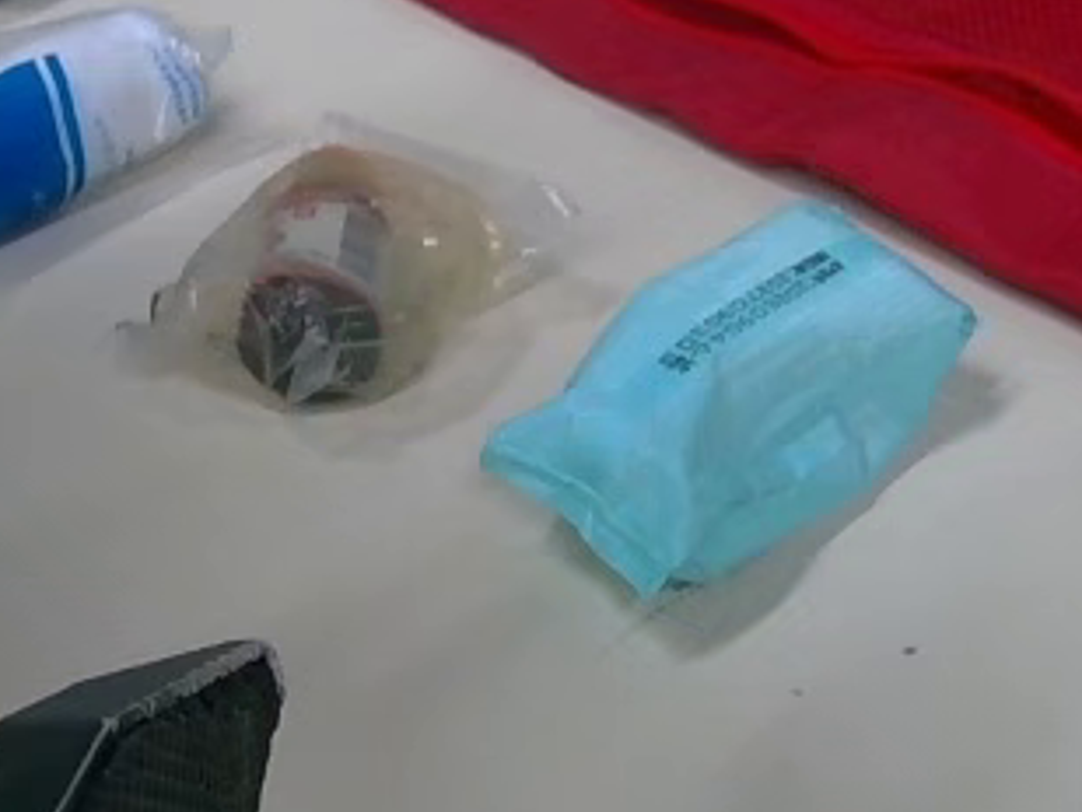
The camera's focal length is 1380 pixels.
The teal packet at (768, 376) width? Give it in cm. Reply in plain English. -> Close to 4.9 cm.
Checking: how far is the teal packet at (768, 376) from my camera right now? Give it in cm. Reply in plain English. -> The camera is 22.4 cm from the teal packet at (768, 376).
